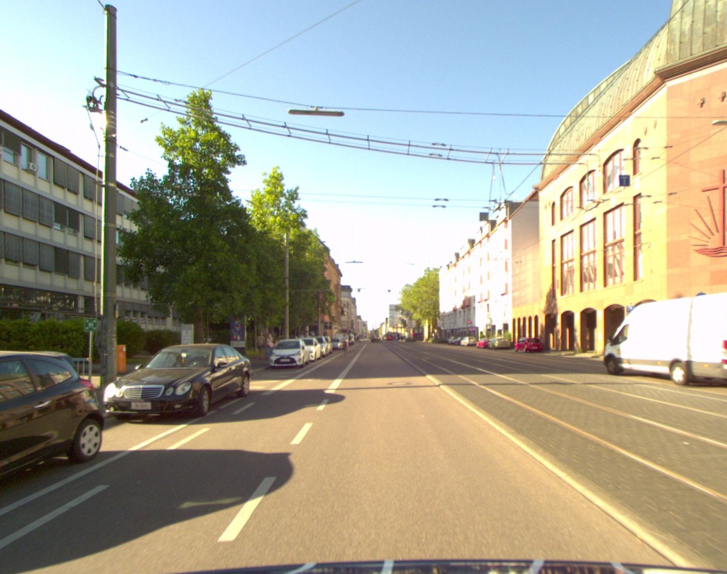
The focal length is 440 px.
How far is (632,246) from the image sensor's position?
91.7ft

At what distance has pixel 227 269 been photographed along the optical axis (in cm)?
2323

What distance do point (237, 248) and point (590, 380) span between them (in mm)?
18523

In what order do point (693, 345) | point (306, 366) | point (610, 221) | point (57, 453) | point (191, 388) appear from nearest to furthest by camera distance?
point (57, 453), point (191, 388), point (693, 345), point (306, 366), point (610, 221)

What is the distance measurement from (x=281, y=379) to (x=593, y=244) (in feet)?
89.9

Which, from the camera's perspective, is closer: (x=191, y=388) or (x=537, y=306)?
(x=191, y=388)

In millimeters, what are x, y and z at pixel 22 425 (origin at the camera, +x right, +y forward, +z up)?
(-3606, 4801, -1492)

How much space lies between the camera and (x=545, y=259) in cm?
4271

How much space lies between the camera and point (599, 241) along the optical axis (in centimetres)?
3220

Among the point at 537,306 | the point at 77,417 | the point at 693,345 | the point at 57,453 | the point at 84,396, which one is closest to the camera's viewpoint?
the point at 57,453

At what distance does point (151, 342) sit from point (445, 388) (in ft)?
78.8

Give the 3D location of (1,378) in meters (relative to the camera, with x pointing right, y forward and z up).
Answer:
(-3.81, 4.87, -0.99)

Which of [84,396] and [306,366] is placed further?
[306,366]

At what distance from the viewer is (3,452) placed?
4.49 m

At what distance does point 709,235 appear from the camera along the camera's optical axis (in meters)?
22.8

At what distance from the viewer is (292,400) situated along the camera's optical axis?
11.6 meters

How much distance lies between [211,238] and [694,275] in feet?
84.2

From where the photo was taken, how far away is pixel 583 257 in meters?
35.0

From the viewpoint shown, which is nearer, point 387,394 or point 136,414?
point 136,414

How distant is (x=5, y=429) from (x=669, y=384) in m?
16.4

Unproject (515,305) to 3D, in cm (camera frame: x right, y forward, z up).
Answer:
(1867, 5263, -231)

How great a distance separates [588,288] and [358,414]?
31.1 m

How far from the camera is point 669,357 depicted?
13.0 meters
